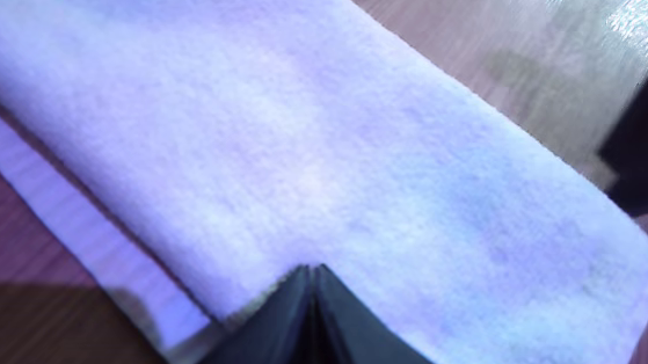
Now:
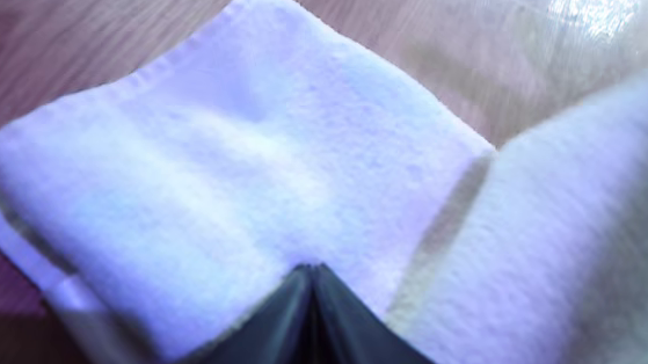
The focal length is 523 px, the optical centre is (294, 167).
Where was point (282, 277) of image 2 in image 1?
moved
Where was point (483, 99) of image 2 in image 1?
[478, 40]
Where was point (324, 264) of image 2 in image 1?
moved
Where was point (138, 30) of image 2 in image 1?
out of view
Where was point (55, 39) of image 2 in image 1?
out of view
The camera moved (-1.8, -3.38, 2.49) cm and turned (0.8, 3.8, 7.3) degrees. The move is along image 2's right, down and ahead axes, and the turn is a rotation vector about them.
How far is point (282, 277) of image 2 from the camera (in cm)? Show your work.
Same point in image 1: it moved, so can't triangulate
Depth by eye ≈ 12.5 cm
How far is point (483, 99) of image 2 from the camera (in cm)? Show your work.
Same point in image 1: (478, 40)
Lens distortion: small
Corrected for the turn = (478, 40) rotated by (-0.8, -3.8, -7.3) degrees = (423, 30)
Parallax in y = 30 − 99 = -69 px
Pixels from centre = 30 − 167 = -137 px
Depth = (focal length × move down − pixels from centre × move ahead) / parallax = (523 × (-3.38) − (-137) × 2.49) / (-69) = (-1767.74 − (-341.13)) / (-69) = -1426.61 / (-69) = 20.7 cm
